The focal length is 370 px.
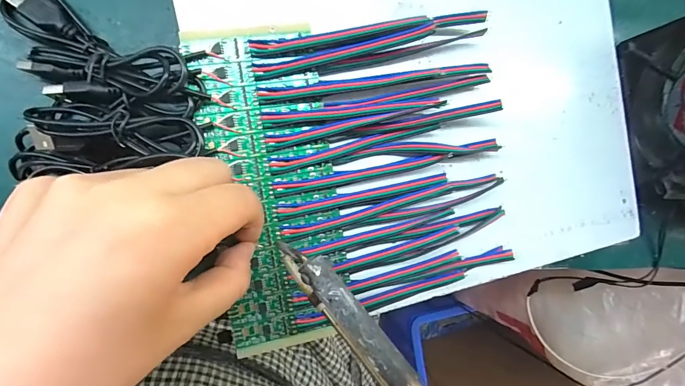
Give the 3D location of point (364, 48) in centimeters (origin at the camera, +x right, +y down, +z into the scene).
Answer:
(1.2, -7.7, 19.5)

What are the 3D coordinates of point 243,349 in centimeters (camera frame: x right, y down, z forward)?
(-5.2, 8.1, 19.2)

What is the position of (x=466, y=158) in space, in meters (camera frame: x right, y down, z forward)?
(0.073, -0.020, 0.215)

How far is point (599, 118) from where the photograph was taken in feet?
0.764

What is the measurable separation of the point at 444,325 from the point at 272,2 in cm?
100.2

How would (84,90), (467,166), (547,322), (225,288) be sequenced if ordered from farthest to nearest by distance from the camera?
(547,322) > (467,166) > (84,90) > (225,288)

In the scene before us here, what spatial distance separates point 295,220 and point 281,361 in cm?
15.7

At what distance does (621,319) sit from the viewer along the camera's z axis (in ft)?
1.536

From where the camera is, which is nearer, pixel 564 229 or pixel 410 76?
pixel 410 76

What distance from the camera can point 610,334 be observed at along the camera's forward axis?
0.487 meters

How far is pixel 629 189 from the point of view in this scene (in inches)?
9.45

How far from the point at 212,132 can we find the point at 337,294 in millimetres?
100

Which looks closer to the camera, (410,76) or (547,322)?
(410,76)

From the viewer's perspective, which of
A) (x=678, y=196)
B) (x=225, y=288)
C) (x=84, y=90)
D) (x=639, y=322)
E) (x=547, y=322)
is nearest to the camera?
(x=225, y=288)

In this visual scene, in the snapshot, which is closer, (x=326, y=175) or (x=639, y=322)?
(x=326, y=175)

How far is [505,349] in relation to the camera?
81.8 centimetres

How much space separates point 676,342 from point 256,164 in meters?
0.523

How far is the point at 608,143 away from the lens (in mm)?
235

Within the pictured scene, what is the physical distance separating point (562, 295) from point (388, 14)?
0.502 metres

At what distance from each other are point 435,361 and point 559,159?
0.863m

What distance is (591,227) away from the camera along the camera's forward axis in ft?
0.768

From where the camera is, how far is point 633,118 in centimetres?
28.0

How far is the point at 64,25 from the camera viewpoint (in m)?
0.189
